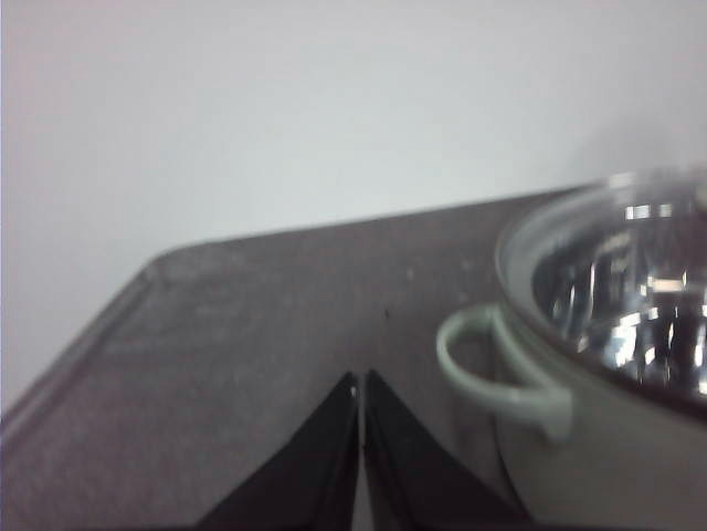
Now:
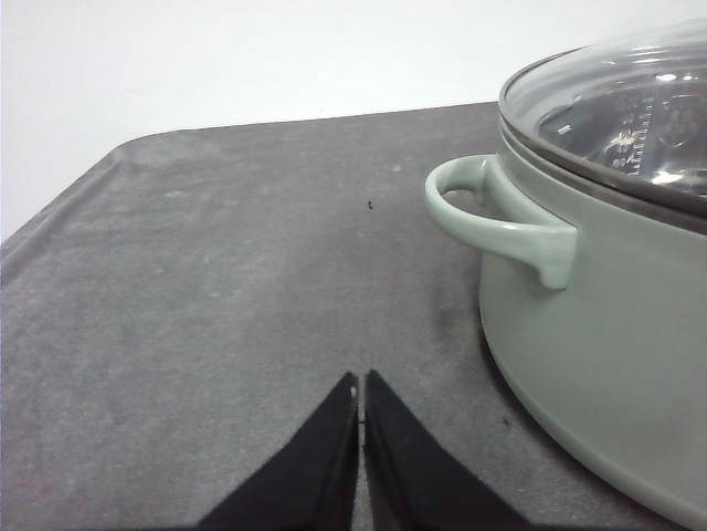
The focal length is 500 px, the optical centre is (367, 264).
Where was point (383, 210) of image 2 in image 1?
[400, 319]
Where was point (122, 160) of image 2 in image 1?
[154, 277]
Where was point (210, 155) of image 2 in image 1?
[235, 266]
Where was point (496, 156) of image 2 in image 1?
[498, 309]
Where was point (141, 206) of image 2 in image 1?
[175, 323]
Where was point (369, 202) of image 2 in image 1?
[386, 312]
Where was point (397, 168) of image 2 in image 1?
[410, 274]
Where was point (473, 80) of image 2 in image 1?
[476, 183]
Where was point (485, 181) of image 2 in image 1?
[490, 334]
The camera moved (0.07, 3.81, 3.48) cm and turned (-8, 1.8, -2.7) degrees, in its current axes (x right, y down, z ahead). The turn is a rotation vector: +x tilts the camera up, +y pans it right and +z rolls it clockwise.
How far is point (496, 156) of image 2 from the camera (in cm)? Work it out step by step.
Match in image 1: (498, 309)
Lens distortion: small
Corrected for the turn = (498, 309) rotated by (8, -1.8, 2.7) degrees = (480, 245)
Shift in y = 245 - 156 = 89 px
Pixels from centre = 245 - 264 = -19 px
Depth = (focal length * move down - pixels from centre * move ahead) / shift = (500 * 3.81 - (-19) * 3.48) / 89 = (1905 - (-66.12)) / 89 = 1971.12 / 89 = 22.1 cm
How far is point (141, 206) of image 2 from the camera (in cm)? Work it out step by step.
Match in image 1: (175, 323)
Lens distortion: small
Corrected for the turn = (175, 323) rotated by (8, -1.8, 2.7) degrees = (157, 244)
Shift in y = 244 - 206 = 38 px
Pixels from centre = 244 - 264 = -20 px
Depth = (focal length * move down - pixels from centre * move ahead) / shift = (500 * 3.81 - (-20) * 3.48) / 38 = (1905 - (-69.6)) / 38 = 1974.6 / 38 = 52.0 cm
